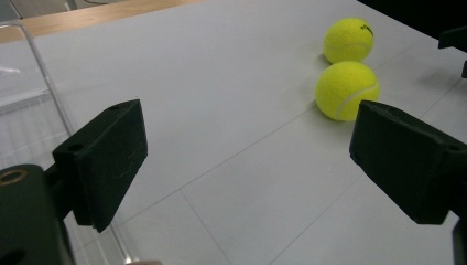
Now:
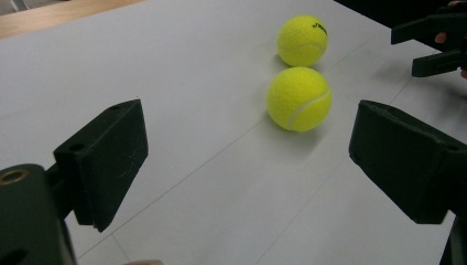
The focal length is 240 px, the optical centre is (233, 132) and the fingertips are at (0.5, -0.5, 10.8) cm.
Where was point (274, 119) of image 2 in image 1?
[322, 109]
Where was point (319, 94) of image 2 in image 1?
[369, 85]
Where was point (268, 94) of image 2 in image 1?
[318, 84]
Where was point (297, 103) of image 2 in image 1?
[348, 92]
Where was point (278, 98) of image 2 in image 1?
[329, 87]
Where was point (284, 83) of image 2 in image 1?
[336, 73]
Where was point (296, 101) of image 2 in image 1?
[347, 90]
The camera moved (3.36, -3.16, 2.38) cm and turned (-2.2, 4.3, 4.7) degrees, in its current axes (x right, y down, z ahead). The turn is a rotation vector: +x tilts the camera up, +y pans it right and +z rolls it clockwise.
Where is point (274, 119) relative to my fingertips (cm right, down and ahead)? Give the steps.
Same point in image 1: (322, 109)
Lens distortion: small
With the camera's turn undone = (322, 109) rotated by (2.2, -4.3, -4.7) degrees = (300, 94)
Disparity in x = 300 - 274 = 26 px
Pixels from centre = 300 - 233 = 67 px
Depth = (focal length * move right - pixels from centre * move ahead) / disparity = (240 * 3.36 - 67 * 2.38) / 26 = (806.4 - 159.46) / 26 = 646.94 / 26 = 24.9 cm
Right of the camera = (x - centre x) * depth / focal length = (274 - 233) * 24.9 / 240 = 4.3 cm
Down from the camera = (y - centre y) * depth / focal length = (119 - 132) * 24.9 / 240 = -1.3 cm
From the fingertips = (right, down, depth) - fingertips = (4.3, -1.3, 24.9) - (0.5, -0.5, 10.8) = (3.8, -0.8, 14.1) cm
Between the fingers? no
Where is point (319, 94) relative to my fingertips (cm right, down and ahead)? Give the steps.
Same point in image 1: (369, 85)
Lens distortion: small
With the camera's turn undone = (369, 85) rotated by (2.2, -4.3, -4.7) degrees = (343, 67)
Disparity in y = 67 - 94 = -27 px
Pixels from centre = 67 - 132 = -65 px
Depth = (focal length * move down - pixels from centre * move ahead) / disparity = (240 * (-3.16) - (-65) * 2.38) / (-27) = (-758.4 - (-154.7)) / (-27) = -603.7 / (-27) = 22.4 cm
Right of the camera = (x - centre x) * depth / focal length = (319 - 233) * 22.4 / 240 = 8.0 cm
Down from the camera = (y - centre y) * depth / focal length = (94 - 132) * 22.4 / 240 = -3.5 cm
From the fingertips = (right, down, depth) - fingertips = (8.0, -3.5, 22.4) - (0.5, -0.5, 10.8) = (7.5, -3.0, 11.6) cm
Between the fingers? no
